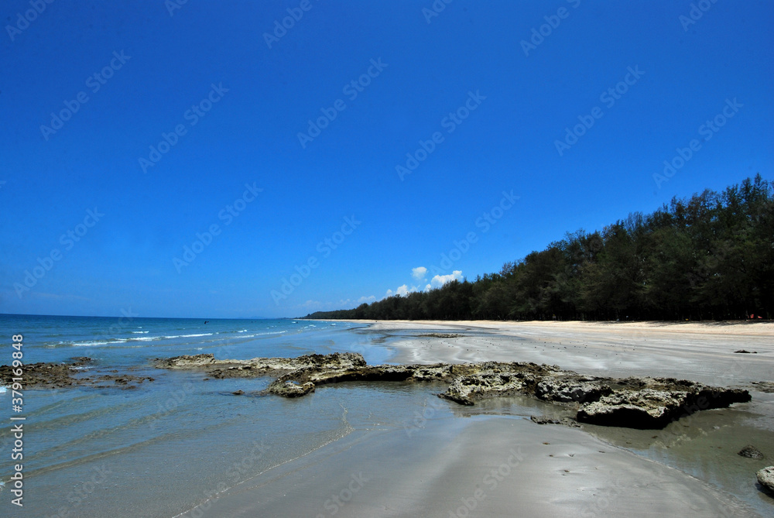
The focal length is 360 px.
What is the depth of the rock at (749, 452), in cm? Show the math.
Edge pixels: (738, 452), (763, 456)
Real span ~ 34.6 cm
Apparent span = sqrt((763 - 738)**2 + (456 - 452)**2) = 25 px
Depth = focal length * real span / apparent span = 360 * 34.6 / 25 = 498.2 cm
